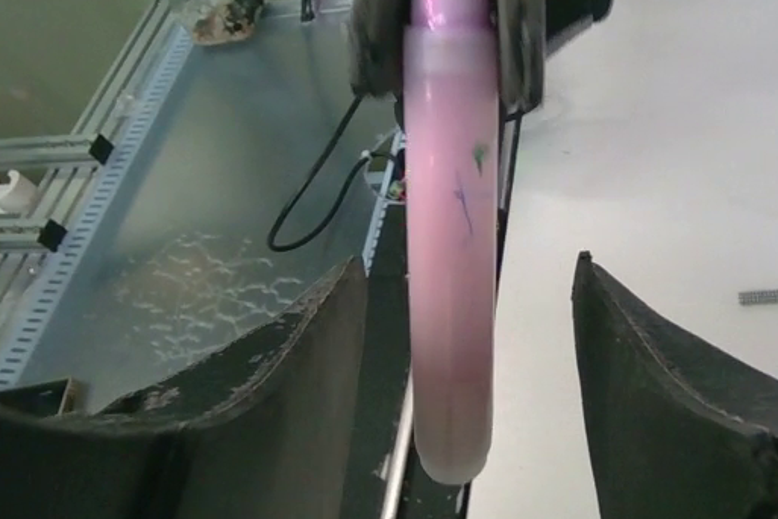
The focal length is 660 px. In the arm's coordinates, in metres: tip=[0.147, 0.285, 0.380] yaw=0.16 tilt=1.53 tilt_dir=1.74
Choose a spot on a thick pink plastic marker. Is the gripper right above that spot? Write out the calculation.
Thick pink plastic marker: at (451, 43)
Going straight down, the gripper lands at: (469, 273)
Error right in the image ≈ 0.014 m, ignoring height (the point only appears left of the landing spot because of the viewpoint)
Error up in the image ≈ -0.003 m
Image right, in the arm's axes = (cos(yaw), sin(yaw)) = (cos(0.16), sin(0.16)) = (0.987, 0.159)
Image up, in the arm's axes = (-sin(yaw), cos(yaw)) = (-0.159, 0.987)
Move = error right × image right + error up × image up = 0.014 × (0.987, 0.159) + (-0.003) × (-0.159, 0.987) = (0.014, -0.001) m
Target = tip + move = (0.147, 0.285) + (0.014, -0.001) = (0.161, 0.284) m
Distance to move = √(0.014² + (-0.001)²) = 0.014 m
Lined up (within 0.02 m)? 0.014 < 0.02, so yes
